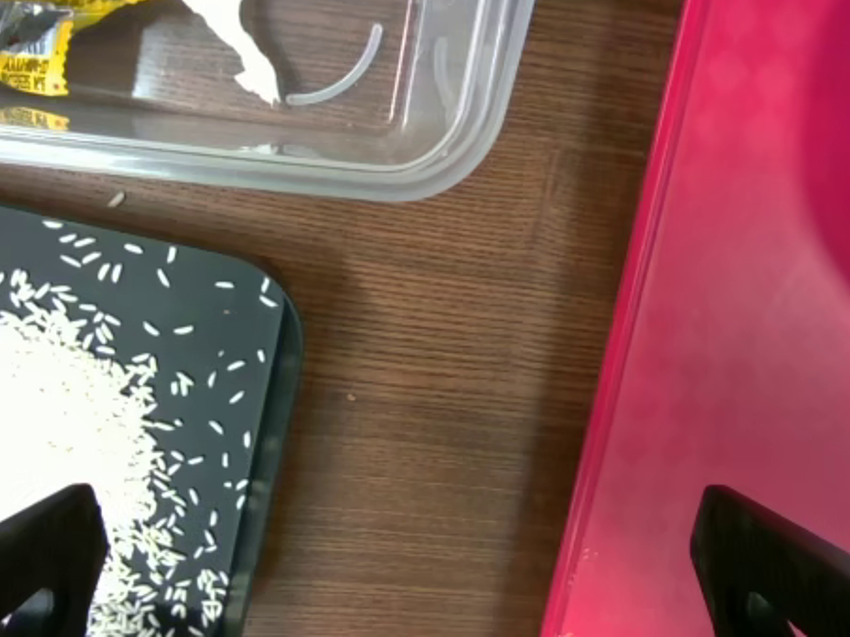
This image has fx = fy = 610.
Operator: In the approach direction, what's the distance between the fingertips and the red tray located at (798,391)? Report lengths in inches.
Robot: 5.1
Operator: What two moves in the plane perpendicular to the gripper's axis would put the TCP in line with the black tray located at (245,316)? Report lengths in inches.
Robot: left 2.2, down 1.0
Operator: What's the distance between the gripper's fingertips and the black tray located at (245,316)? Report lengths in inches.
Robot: 5.2
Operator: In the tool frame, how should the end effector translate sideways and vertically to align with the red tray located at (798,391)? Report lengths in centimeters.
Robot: right 15.8, down 6.6
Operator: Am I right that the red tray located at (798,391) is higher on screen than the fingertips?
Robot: yes
